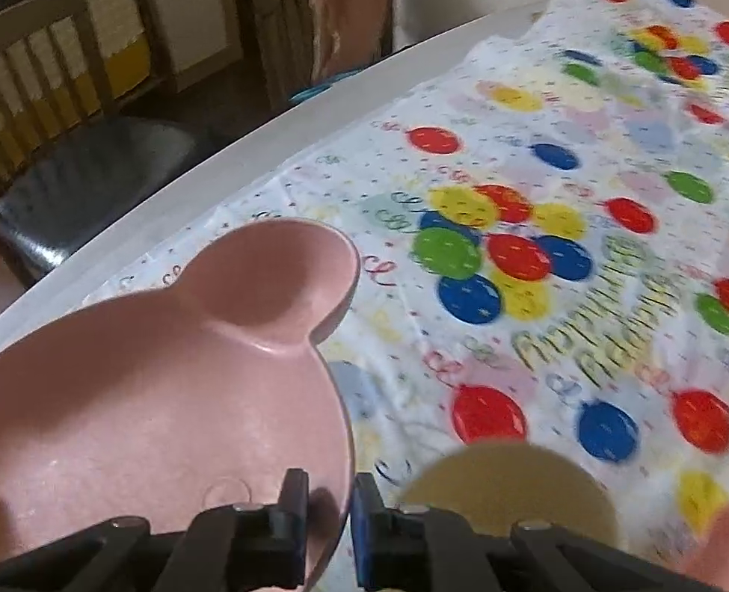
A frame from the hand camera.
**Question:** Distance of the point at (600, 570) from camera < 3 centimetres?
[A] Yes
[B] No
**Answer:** [B]

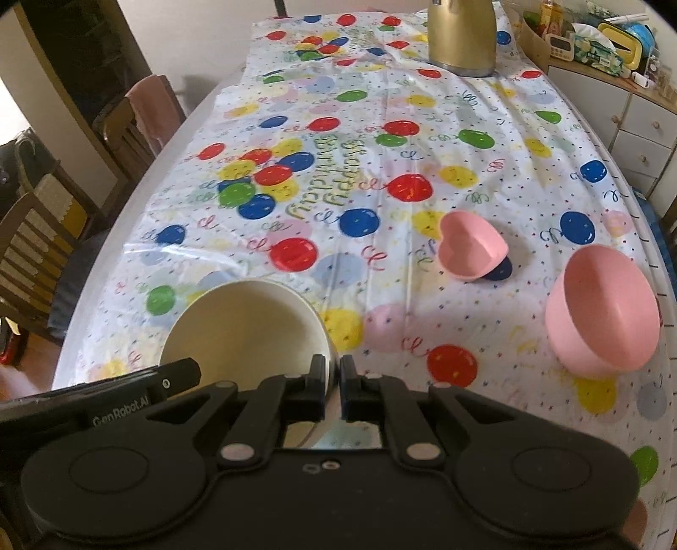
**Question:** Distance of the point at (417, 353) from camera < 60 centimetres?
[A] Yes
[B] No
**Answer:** [A]

